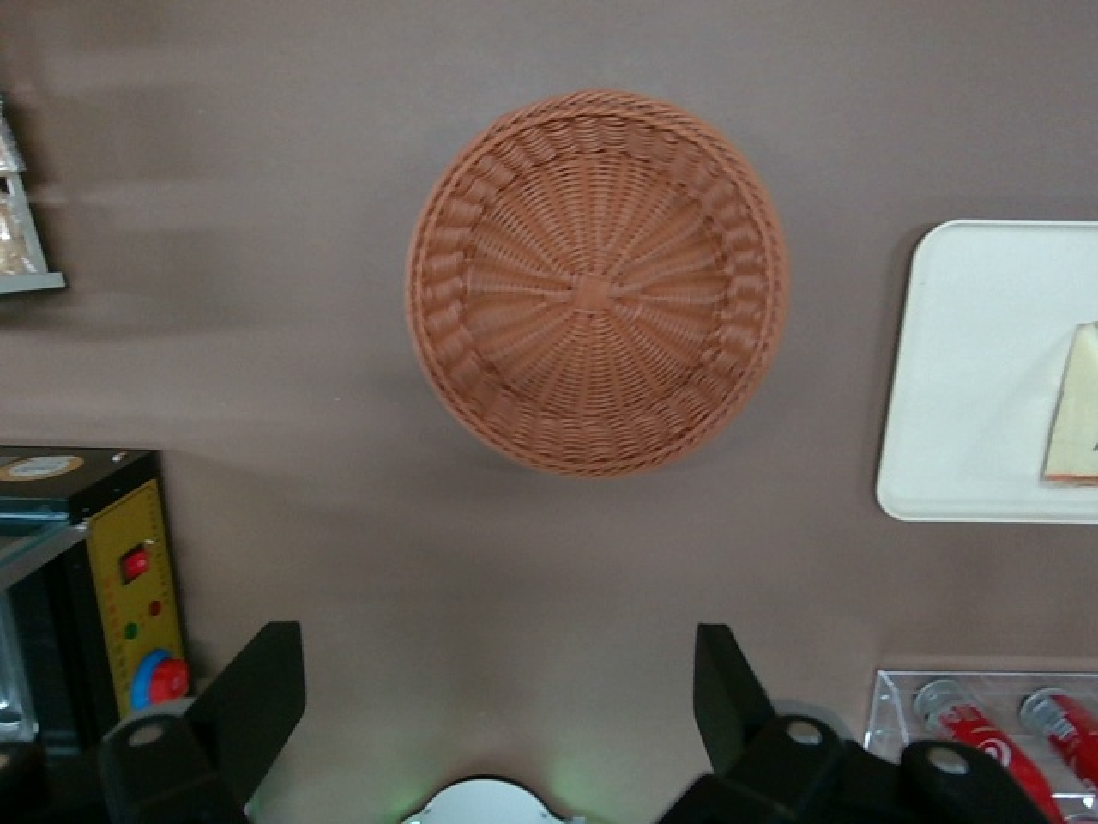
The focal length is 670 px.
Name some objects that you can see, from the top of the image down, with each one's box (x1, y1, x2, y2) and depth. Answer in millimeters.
round wicker basket: [408, 91, 787, 476]; 553 mm
white rectangular tray: [877, 220, 1098, 524]; 564 mm
black and yellow machine: [0, 446, 189, 759]; 535 mm
red soda can: [914, 678, 1065, 824]; 659 mm

